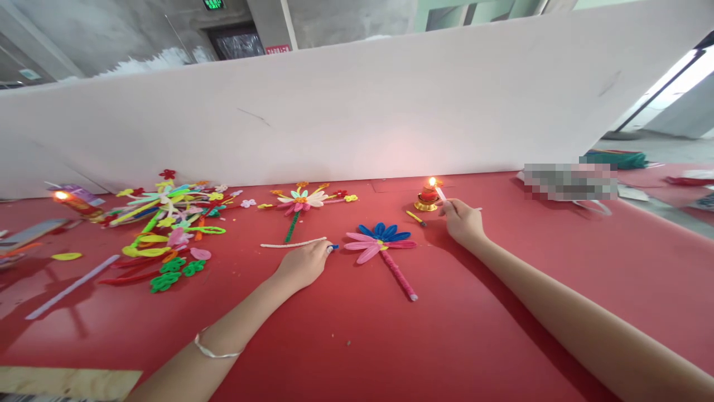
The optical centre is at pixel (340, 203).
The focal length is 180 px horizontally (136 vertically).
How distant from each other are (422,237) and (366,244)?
0.121 meters

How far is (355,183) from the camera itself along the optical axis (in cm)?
59.4

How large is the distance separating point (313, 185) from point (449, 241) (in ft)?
1.385

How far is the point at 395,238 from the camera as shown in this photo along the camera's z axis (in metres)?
0.366

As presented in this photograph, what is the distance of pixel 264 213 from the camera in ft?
1.622

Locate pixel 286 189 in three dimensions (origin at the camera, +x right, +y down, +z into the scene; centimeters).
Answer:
(-17.6, -6.1, 59.2)

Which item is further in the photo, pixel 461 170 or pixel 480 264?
pixel 461 170

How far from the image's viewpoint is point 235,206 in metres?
0.537

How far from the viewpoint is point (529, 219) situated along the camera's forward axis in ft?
1.301

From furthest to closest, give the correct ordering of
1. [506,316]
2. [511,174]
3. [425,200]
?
[511,174], [425,200], [506,316]

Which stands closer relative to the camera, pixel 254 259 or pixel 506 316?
pixel 506 316

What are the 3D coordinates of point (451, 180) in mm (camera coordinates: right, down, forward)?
(343, -94, 555)

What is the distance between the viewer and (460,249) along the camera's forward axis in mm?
341

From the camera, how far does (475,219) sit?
319 millimetres

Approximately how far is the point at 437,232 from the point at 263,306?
359mm

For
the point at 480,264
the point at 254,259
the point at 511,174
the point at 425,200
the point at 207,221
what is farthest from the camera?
the point at 511,174

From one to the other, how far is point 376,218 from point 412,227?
0.272 ft

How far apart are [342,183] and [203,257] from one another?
1.419 ft

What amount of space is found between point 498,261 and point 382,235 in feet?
0.612

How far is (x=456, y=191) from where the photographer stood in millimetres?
497

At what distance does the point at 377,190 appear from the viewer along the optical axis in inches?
21.45

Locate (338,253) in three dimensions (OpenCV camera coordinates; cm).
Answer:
(-0.4, 13.4, 36.7)

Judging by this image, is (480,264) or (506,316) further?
(480,264)
